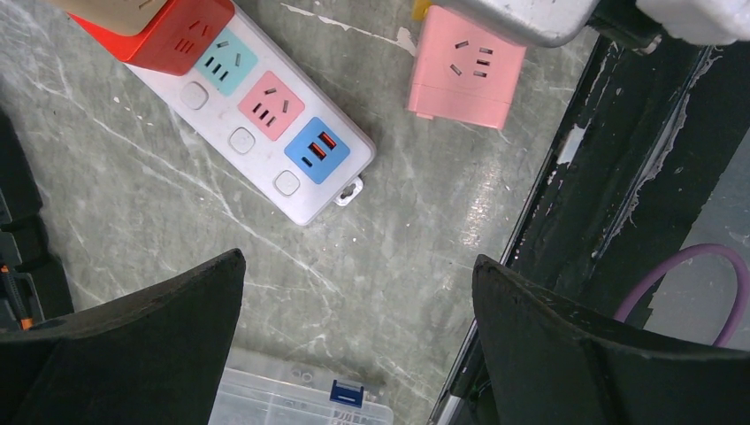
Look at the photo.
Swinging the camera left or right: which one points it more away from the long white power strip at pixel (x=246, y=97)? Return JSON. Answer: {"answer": "right"}
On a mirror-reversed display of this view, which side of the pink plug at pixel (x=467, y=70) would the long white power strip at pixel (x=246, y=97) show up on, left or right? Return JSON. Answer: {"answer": "right"}
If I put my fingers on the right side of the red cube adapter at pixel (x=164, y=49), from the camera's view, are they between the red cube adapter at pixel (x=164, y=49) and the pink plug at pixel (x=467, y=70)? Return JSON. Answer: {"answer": "yes"}
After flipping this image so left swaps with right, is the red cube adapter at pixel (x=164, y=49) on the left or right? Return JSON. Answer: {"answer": "right"}
